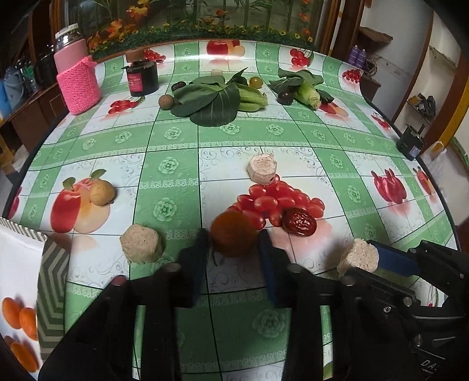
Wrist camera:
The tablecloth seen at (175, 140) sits 19.0 cm from the camera.
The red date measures 2.1 cm across.
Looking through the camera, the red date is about 12.8 cm away.
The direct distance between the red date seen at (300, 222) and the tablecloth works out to 15.3 cm.
